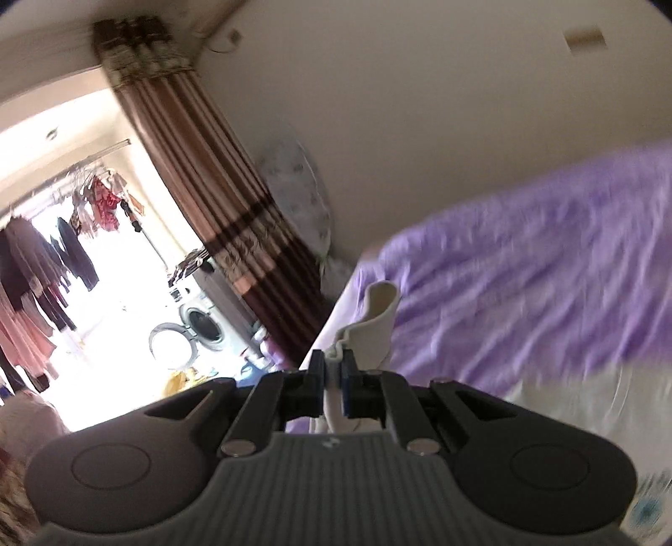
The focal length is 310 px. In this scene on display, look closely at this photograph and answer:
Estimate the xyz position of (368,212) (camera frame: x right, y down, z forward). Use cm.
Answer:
(22.1, -44.3, 198.0)

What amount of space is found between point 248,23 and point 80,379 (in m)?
2.98

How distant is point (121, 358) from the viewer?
227.5 cm

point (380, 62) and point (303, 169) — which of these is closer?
point (380, 62)

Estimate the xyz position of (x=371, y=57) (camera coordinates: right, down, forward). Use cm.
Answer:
(20.8, -123.3, 140.5)

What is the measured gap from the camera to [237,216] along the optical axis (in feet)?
5.35

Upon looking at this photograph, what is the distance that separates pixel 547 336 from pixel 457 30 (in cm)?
157.6

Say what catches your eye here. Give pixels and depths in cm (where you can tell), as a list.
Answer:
- sleeve cuff [373,323]
- brown striped curtain [219,201]: 154.6 cm
- washing machine [201,318]: 218.3 cm
- beige wall [420,105]: 148.2 cm

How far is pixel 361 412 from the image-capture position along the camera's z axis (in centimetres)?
9.1

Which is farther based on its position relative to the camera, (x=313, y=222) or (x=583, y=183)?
(x=313, y=222)

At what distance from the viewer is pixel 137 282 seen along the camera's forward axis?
2.54 metres

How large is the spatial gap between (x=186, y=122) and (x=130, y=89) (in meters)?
0.41

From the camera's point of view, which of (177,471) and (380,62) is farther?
(380,62)

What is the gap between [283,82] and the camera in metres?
1.65

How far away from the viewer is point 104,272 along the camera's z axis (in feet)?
7.05

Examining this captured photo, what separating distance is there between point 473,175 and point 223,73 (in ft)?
5.77

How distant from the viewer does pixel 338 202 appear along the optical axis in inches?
79.29

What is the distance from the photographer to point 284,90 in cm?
167.3
